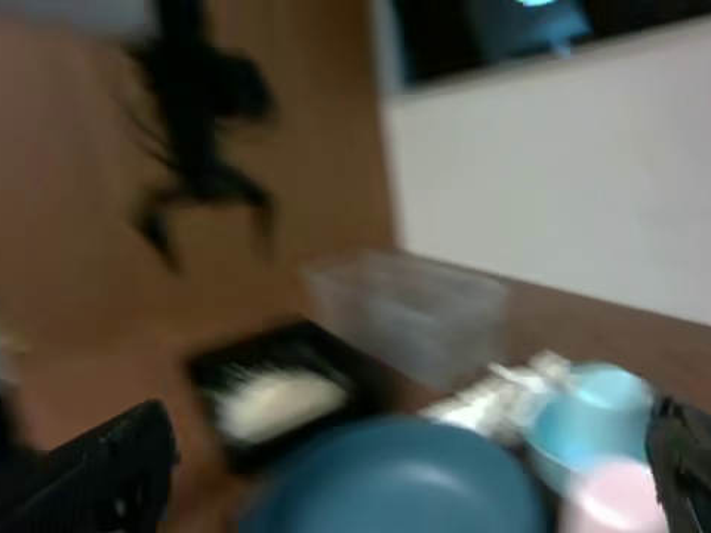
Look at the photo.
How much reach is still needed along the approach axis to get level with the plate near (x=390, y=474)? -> 22.5 centimeters.
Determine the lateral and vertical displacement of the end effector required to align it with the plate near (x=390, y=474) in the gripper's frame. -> Left 1.0 centimeters, down 26.1 centimeters.
